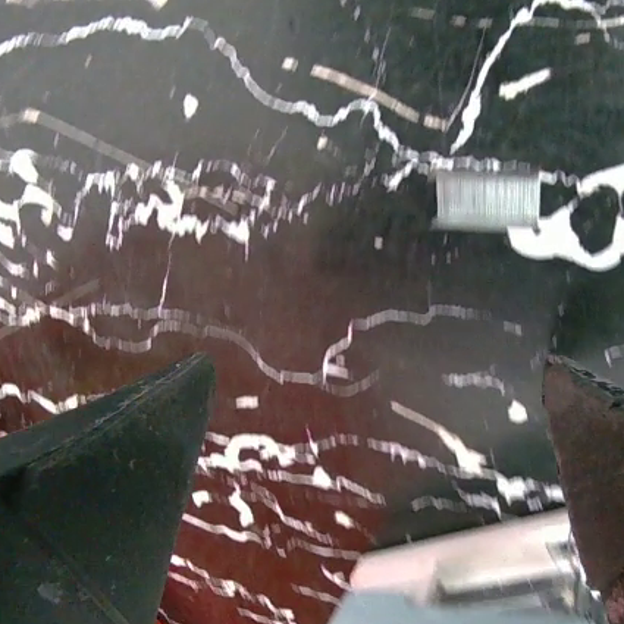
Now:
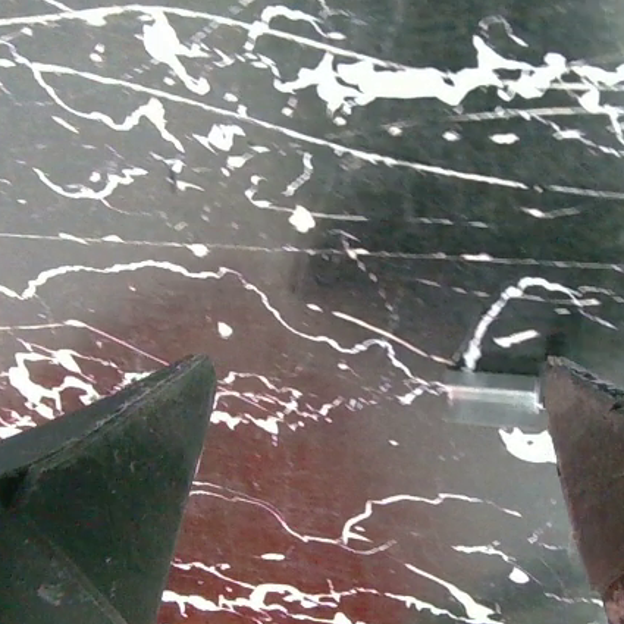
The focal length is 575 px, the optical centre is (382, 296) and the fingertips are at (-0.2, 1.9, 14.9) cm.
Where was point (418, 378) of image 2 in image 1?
[408, 149]
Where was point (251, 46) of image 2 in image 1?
out of view
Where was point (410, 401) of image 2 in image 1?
[396, 186]
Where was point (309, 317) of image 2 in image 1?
[284, 77]
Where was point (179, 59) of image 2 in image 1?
out of view
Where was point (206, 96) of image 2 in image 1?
out of view
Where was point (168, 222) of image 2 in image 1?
out of view
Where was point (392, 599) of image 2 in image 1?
[375, 451]
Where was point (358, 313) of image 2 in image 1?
[340, 65]
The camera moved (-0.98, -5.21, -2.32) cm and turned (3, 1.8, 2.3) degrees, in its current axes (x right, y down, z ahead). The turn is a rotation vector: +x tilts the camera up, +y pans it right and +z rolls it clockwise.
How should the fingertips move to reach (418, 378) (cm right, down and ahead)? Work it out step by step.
Match in image 1: (408, 149)
Lens distortion: small
Corrected for the turn = (408, 149) rotated by (-3, -1.8, -2.3) degrees = (384, 180)
Disparity in y = 180 − 378 = -198 px
Pixels from centre = 180 − 296 = -116 px
Depth = (focal length × move down − pixels from centre × move ahead) ÷ disparity = (575 × (-5.21) − (-116) × (-2.32)) ÷ (-198) = (-2995.75 − 269.12) ÷ (-198) = -3264.87 ÷ (-198) = 16.5 cm
Right of the camera = (x − centre x) × depth ÷ focal length = (418 − 382) × 16.5 ÷ 575 = 1.0 cm
Down from the camera = (y − centre y) × depth ÷ focal length = (378 − 296) × 16.5 ÷ 575 = 2.4 cm
Offset = (right, down, depth) − fingertips = (1.0, 2.4, 16.5) − (-0.2, 1.9, 14.9) = (1.2, 0.5, 1.6) cm
Is that point where the fingertips would close? maybe
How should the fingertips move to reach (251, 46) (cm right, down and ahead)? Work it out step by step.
Match in image 1: out of view, so can't triangulate
Depth by eye ≈ 13.8 cm
Right of the camera = (x − centre x) × depth ÷ focal length = (251 − 382) × 13.8 ÷ 575 = -3.1 cm
Down from the camera = (y − centre y) × depth ÷ focal length = (46 − 296) × 13.8 ÷ 575 = -6.0 cm
Offset = (right, down, depth) − fingertips = (-3.1, -6.0, 13.8) − (-0.2, 1.9, 14.9) = (-2.9, -7.9, -1.1) cm
Is that point where the fingertips would close? no
